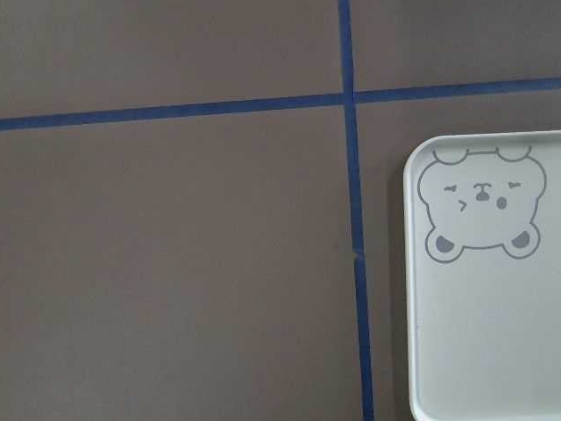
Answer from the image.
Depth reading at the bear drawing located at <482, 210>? 36.2 centimetres
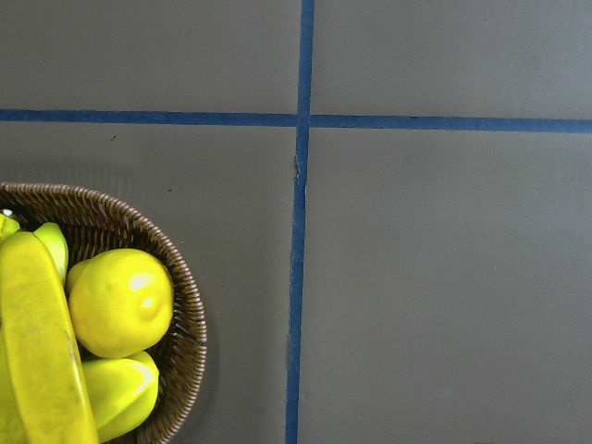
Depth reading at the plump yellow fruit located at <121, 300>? 28.9 centimetres
